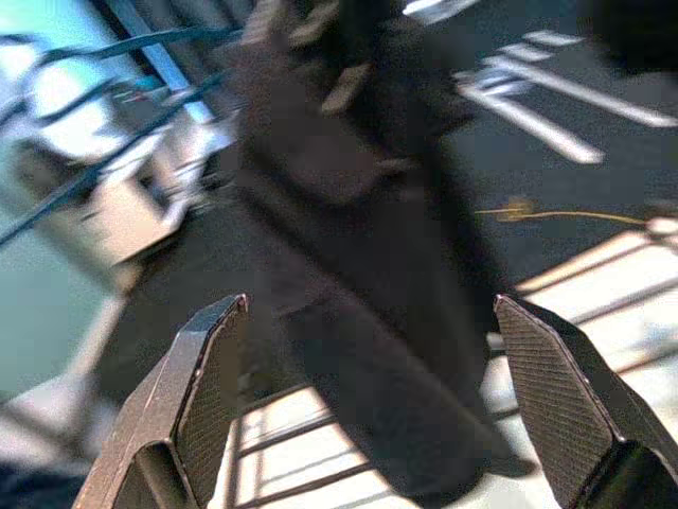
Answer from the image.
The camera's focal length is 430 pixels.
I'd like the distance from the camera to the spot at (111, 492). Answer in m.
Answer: 0.06m
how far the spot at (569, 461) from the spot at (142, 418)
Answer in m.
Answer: 0.07m
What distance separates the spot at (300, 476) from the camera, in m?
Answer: 0.87m
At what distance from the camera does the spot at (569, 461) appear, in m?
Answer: 0.08m
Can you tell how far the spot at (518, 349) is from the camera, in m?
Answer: 0.10m
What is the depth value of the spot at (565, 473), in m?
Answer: 0.08m
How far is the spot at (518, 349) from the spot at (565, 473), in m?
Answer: 0.03m
